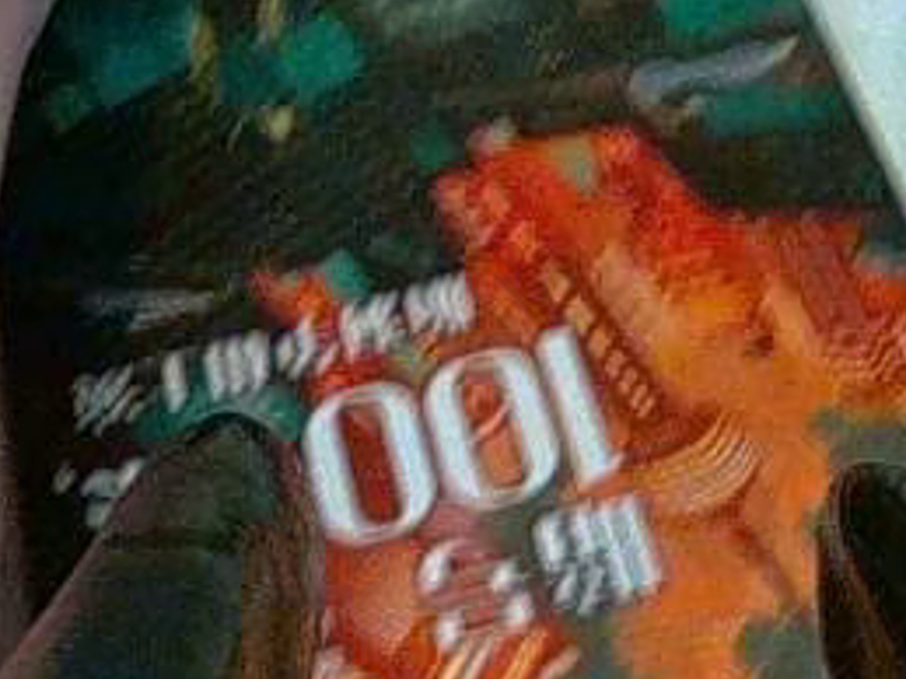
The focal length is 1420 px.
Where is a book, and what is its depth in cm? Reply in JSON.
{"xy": [439, 148], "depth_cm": 23.2}
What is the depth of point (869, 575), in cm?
9.6
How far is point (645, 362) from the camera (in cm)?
21.2
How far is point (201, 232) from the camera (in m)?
0.23
